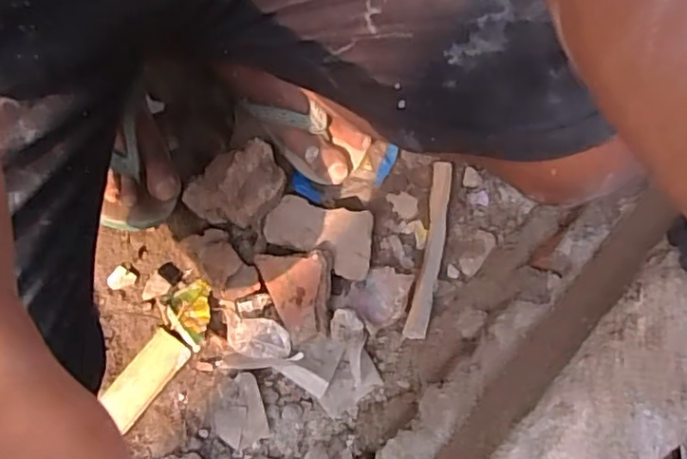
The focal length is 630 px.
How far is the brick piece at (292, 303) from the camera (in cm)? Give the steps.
Edges: (295, 254), (295, 346)
Real span ≈ 9.4 cm
Span in the image = 346 - 254 = 92 px
Distance from the camera = focal length × real span / span in the image = 630 × 9.4 / 92 = 64.4 cm
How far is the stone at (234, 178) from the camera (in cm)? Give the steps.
Edges: (196, 216), (271, 145)
Real span ≈ 10.7 cm
Span in the image = √((271 - 196)² + (216 - 145)²) = 103 px
Distance from the camera = focal length × real span / span in the image = 630 × 10.7 / 103 = 65.4 cm
